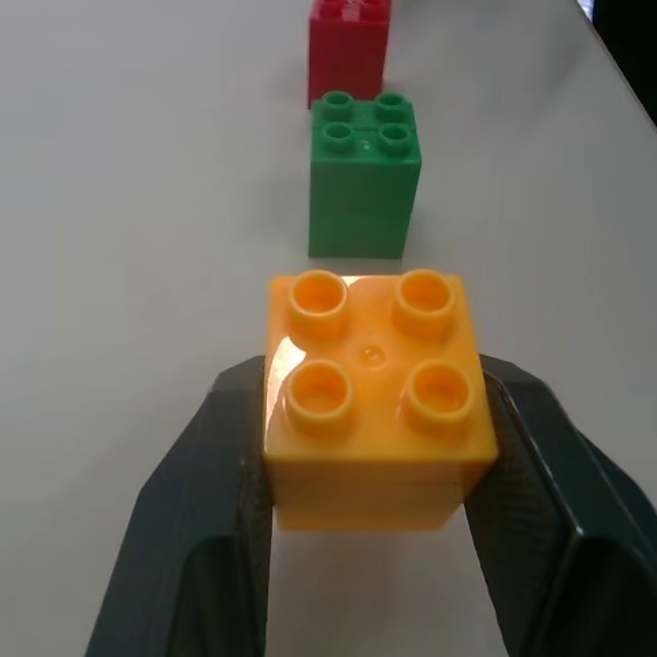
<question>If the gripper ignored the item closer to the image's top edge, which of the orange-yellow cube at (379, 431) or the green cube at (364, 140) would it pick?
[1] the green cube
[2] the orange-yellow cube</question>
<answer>[2] the orange-yellow cube</answer>
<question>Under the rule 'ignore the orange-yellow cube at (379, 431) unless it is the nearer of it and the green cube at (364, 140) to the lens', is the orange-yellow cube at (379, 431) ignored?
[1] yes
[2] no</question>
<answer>[2] no</answer>
